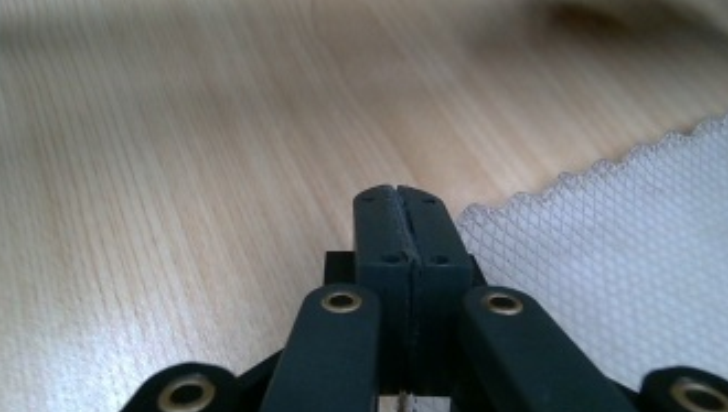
How far off is the surface at (x=263, y=115) from the surface at (x=131, y=302)? -> Approximately 6.3cm
Give the depth of the surface at (x=184, y=225) relative to the camera. -> Approximately 12.0cm
Please report the distance between the lens and the surface at (x=16, y=318). -> Approximately 10.4cm
Taking the surface at (x=131, y=302) as the reference, how far behind it is the surface at (x=504, y=5) in depth? -> Approximately 7.0cm
I want to know how far the surface at (x=118, y=276) is from the camera. -> Approximately 11.1cm
quick q: the surface at (x=29, y=210) farther from cam than the surface at (x=263, y=115)? -> No
Tell me how far it is between the surface at (x=29, y=210) and the surface at (x=118, y=276). -> Approximately 3.0cm
